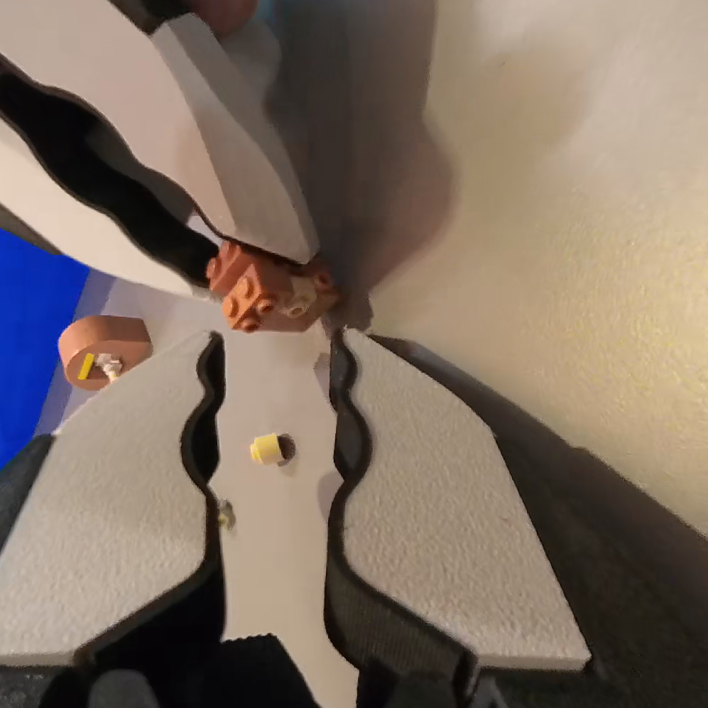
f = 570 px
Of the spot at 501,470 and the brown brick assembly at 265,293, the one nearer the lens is the spot at 501,470.
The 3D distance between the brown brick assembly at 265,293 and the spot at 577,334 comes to 64 millimeters.
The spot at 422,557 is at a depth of 73 millimeters.
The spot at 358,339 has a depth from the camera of 121 millimeters.
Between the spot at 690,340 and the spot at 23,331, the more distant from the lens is the spot at 23,331.
